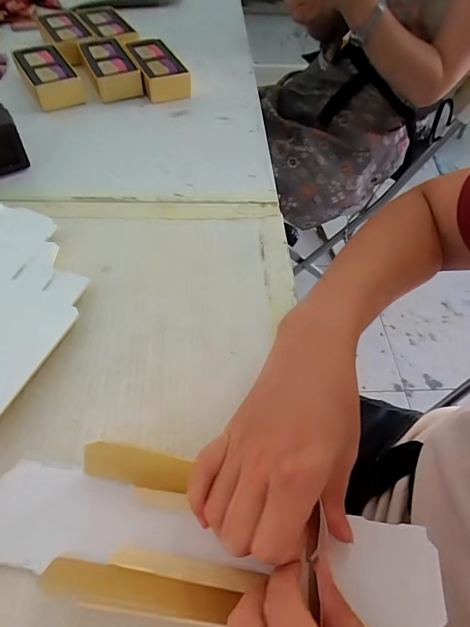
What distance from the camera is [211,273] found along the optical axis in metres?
0.35

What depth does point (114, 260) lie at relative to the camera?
345 mm

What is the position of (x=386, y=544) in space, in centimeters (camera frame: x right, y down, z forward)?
(8.6, 13.1, 23.3)

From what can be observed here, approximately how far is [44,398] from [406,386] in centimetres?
105.1

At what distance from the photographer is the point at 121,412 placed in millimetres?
267

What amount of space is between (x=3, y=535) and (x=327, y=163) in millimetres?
762

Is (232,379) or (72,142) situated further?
(72,142)

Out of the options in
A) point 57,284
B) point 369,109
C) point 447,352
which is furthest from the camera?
point 447,352

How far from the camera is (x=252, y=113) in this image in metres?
0.50

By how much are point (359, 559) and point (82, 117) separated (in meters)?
0.53

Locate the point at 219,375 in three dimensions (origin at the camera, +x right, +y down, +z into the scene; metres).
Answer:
(-0.011, 0.045, 0.287)

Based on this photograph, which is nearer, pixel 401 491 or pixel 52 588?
pixel 52 588

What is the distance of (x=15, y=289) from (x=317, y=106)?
0.73 m

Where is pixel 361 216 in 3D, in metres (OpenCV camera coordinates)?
(0.293, -0.226, 0.910)

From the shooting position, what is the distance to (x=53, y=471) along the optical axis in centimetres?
24.2

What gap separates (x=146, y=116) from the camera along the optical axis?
0.49 meters

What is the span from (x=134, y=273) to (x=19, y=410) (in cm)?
13.7

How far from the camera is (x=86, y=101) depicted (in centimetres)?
48.1

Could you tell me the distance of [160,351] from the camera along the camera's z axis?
298 millimetres

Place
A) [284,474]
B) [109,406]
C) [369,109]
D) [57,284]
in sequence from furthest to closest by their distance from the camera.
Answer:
1. [369,109]
2. [57,284]
3. [109,406]
4. [284,474]

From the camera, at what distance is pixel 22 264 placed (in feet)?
1.07

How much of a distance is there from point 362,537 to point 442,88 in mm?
726

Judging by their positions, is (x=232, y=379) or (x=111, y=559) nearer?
(x=111, y=559)
